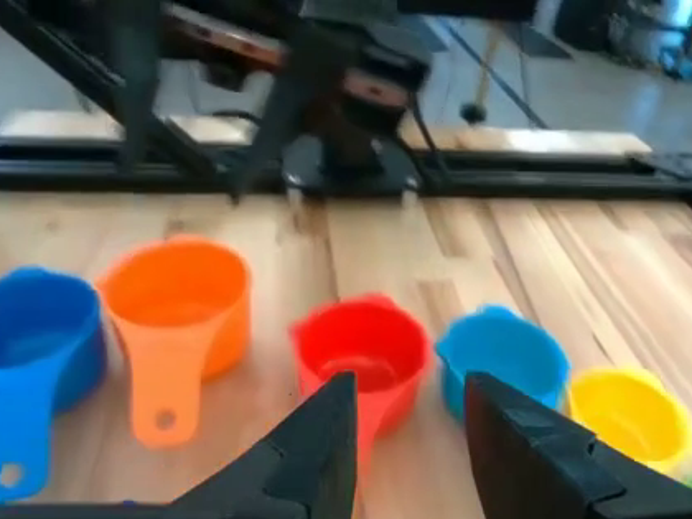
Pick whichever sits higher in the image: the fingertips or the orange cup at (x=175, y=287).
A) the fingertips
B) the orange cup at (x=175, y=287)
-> B
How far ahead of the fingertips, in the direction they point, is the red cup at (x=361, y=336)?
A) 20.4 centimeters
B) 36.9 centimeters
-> A
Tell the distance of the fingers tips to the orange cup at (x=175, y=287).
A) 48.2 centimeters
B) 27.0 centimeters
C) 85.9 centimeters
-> B
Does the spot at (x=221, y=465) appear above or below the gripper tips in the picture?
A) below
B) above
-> A
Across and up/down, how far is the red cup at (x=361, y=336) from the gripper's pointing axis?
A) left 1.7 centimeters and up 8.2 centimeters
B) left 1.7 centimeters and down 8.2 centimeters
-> B
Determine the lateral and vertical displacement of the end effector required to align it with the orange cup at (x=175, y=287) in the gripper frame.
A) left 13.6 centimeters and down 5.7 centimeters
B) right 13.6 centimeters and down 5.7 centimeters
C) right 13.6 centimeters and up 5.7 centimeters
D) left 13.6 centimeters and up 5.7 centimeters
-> A
